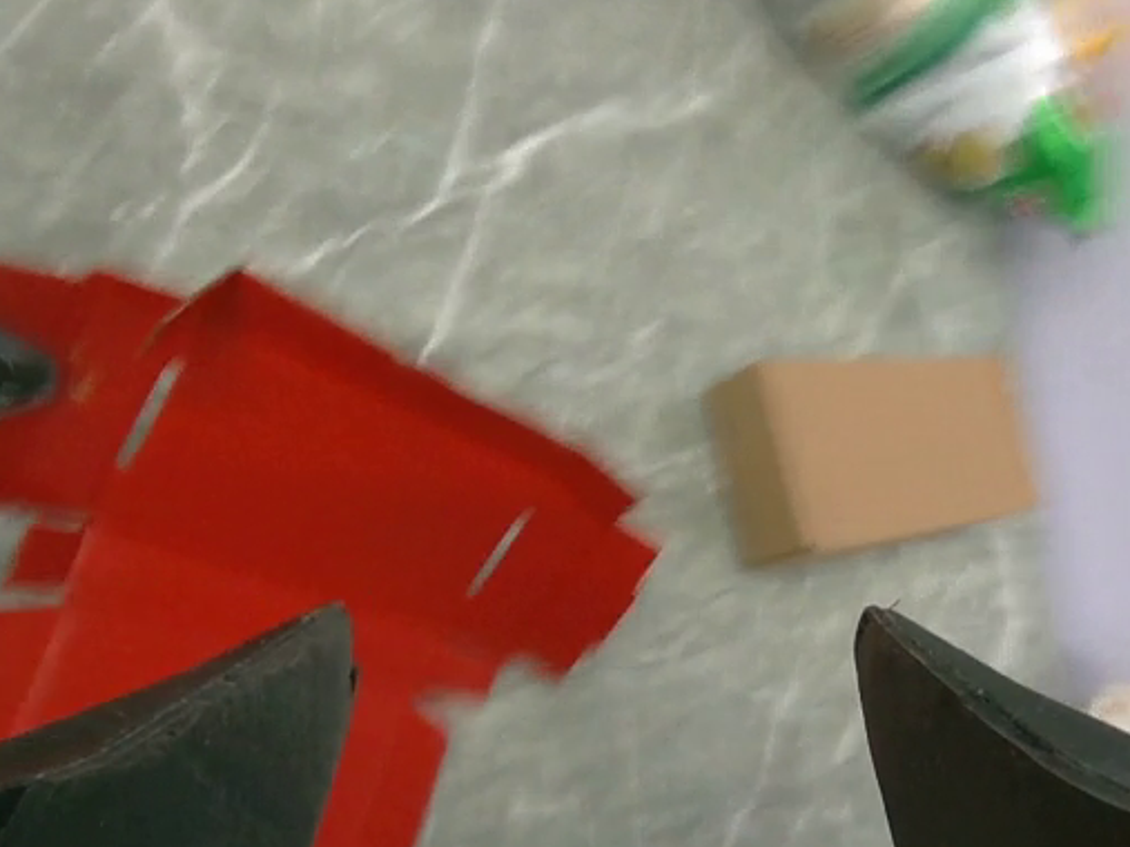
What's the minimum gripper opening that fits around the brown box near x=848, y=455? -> 9.2cm, roughly.
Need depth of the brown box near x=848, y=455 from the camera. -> 42.6cm, roughly.
